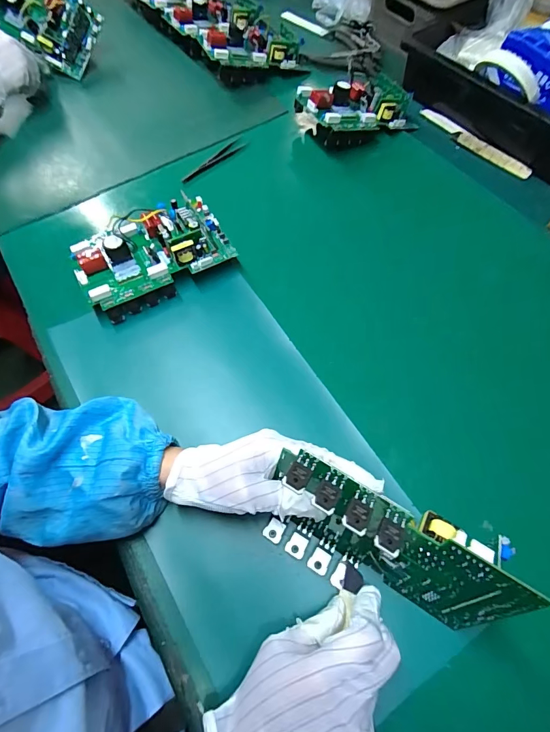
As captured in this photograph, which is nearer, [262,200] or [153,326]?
[153,326]

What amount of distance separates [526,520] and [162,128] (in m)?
0.797

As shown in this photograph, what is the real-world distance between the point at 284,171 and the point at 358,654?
0.626m

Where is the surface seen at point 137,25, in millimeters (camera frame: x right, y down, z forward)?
(-283, -701, 766)

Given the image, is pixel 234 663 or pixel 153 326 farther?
pixel 153 326

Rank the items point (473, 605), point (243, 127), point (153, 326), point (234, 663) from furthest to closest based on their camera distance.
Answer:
point (243, 127) → point (153, 326) → point (234, 663) → point (473, 605)

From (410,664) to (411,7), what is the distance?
941 millimetres

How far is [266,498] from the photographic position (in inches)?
10.99

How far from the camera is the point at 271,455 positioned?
0.284m

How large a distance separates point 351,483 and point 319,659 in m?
0.114

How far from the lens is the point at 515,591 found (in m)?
0.225

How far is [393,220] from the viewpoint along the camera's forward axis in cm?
63.0

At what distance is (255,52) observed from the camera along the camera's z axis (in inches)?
24.95

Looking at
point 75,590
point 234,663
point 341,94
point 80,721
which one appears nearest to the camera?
point 80,721

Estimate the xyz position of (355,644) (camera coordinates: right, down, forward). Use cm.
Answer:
(5.2, 18.3, 24.5)

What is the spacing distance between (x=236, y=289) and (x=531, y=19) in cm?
66.0

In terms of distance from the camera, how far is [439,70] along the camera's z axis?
562 millimetres

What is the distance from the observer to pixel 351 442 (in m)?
0.381

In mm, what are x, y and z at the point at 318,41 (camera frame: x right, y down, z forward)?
(85, -635, 729)

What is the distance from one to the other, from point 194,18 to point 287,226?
0.407m

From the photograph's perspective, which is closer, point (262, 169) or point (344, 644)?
point (344, 644)

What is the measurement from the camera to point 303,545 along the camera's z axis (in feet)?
1.045

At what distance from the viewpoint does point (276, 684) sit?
9.51 inches
